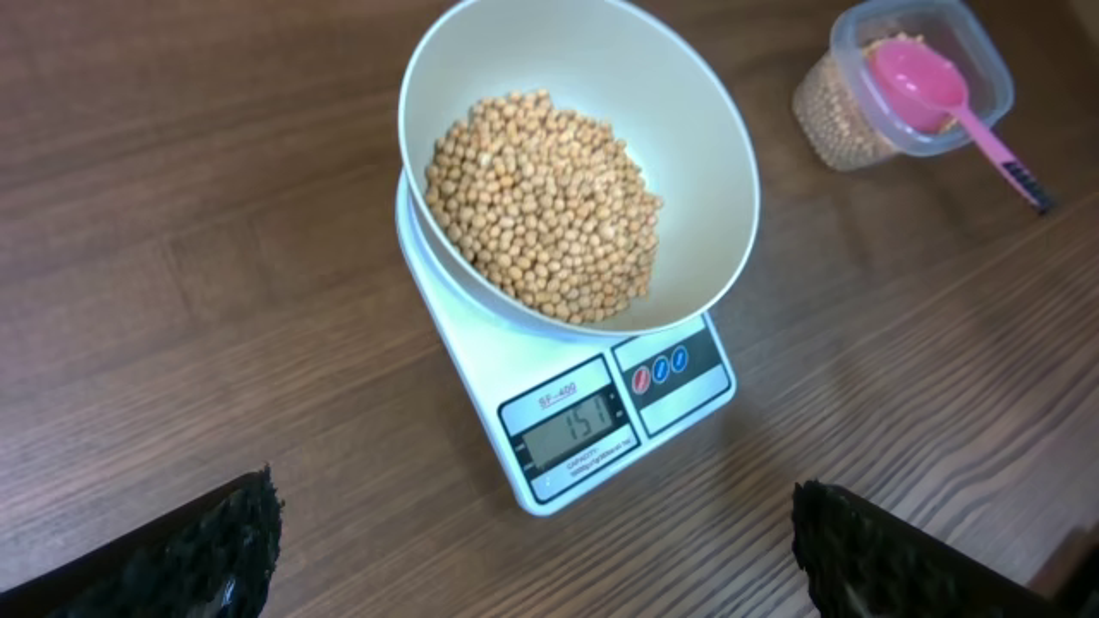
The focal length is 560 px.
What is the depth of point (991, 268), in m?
0.477
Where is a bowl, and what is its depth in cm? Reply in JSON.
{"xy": [589, 50], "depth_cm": 28.3}
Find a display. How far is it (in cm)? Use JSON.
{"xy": [581, 421], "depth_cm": 29.5}
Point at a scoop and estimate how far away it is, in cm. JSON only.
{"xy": [914, 69], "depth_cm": 40.5}
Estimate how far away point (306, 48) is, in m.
0.314
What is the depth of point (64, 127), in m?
0.262
